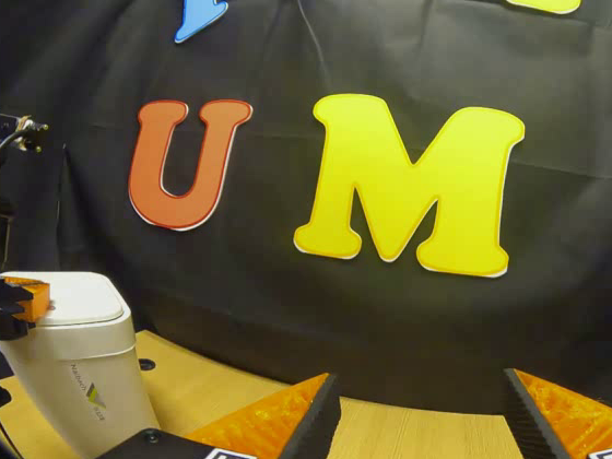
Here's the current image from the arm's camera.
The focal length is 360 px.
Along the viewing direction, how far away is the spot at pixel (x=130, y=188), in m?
Around 0.741 metres.
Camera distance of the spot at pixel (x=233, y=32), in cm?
65.4 centimetres.
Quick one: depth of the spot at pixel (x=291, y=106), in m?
It's roughly 0.607 metres from the lens.
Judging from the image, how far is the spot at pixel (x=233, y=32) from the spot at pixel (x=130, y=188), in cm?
44.5 centimetres or so.
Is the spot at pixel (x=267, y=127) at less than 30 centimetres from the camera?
No.
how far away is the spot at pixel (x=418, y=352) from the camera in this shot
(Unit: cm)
Maybe 54.9 centimetres.
